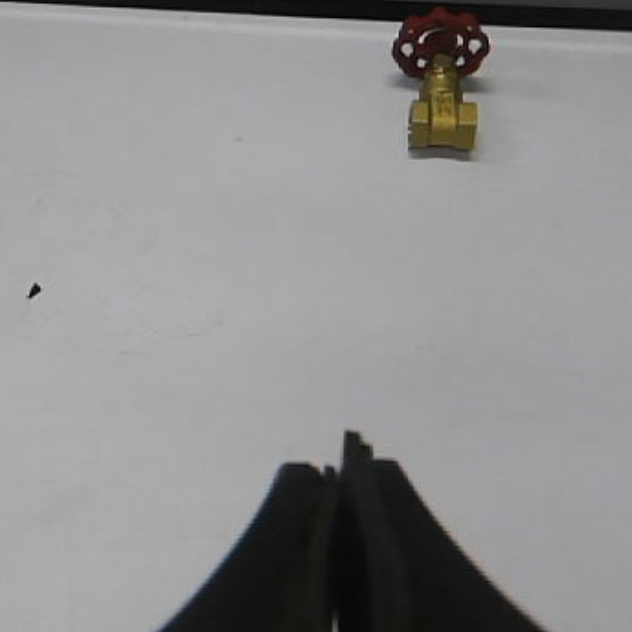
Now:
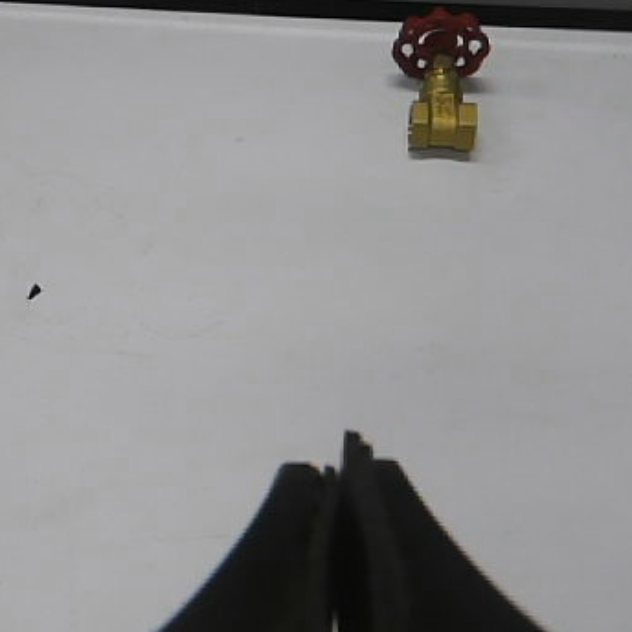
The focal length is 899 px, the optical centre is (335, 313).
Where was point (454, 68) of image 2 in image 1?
[454, 68]
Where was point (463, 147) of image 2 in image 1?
[464, 147]
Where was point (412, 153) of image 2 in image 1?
[412, 152]
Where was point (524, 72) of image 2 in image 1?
[524, 72]
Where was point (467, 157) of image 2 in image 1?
[467, 156]
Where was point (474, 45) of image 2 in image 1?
[474, 44]
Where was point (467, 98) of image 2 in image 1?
[467, 97]
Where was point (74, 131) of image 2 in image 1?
[74, 131]
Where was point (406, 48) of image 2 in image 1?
[406, 48]
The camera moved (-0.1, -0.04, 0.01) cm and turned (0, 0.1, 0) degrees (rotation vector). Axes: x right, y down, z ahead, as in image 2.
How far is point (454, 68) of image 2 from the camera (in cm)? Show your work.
Match in image 1: (454, 68)
Lens distortion: small
Corrected for the turn = (454, 68) rotated by (0, -0.1, 0) degrees = (452, 68)
Disparity in x = 452 − 454 = -2 px, too small to triangulate
Depth ≈ 48.5 cm
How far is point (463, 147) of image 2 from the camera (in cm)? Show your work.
Match in image 1: (464, 147)
Lens distortion: small
Corrected for the turn = (464, 147) rotated by (0, -0.1, 0) degrees = (462, 147)
Disparity in x = 462 − 463 = -1 px, too small to triangulate
Depth ≈ 47.4 cm
